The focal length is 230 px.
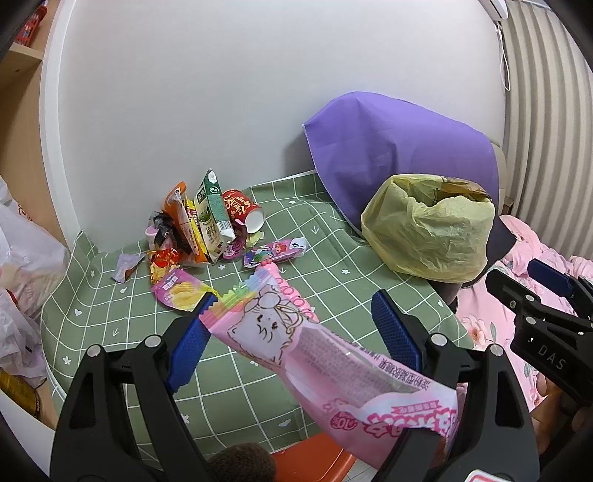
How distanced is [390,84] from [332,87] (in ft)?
0.682

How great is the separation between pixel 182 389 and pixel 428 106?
94.4 centimetres

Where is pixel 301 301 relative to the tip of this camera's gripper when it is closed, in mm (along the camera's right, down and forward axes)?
(14, 46, 151)

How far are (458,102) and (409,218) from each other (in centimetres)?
84.2

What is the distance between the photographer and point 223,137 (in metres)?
0.415

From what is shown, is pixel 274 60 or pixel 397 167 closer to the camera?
pixel 274 60

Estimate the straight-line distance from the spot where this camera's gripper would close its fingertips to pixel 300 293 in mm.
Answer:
203

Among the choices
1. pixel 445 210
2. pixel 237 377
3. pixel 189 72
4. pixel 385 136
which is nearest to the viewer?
pixel 237 377

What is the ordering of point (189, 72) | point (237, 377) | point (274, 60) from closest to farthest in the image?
1. point (237, 377)
2. point (189, 72)
3. point (274, 60)

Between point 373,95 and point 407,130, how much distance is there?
0.122 metres

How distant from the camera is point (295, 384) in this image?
0.210 ft

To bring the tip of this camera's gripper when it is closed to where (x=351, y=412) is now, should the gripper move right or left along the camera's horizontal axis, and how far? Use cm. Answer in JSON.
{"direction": "right", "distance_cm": 1.7}

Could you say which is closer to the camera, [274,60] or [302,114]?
[274,60]

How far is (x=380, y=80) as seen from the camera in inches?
18.93

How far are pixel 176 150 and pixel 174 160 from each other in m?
0.021

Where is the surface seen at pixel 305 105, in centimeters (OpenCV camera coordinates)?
(3.3, -29.2, 44.9)

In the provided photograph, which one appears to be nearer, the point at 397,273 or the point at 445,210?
the point at 445,210

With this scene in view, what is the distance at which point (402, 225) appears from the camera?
1.021ft

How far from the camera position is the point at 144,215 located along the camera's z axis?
1.352 feet

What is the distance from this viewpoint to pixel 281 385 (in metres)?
0.204

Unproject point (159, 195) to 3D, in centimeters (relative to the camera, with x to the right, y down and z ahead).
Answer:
(-26.8, -8.5, 40.9)

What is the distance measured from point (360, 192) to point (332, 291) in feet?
0.835

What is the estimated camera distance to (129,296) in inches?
12.04

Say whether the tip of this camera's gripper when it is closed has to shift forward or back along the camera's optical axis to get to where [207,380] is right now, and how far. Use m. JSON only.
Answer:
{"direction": "forward", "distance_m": 0.072}

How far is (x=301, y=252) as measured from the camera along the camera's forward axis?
0.388 metres

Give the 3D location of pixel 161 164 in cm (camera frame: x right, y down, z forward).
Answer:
(-25.6, -14.3, 38.4)

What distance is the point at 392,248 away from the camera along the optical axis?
344mm
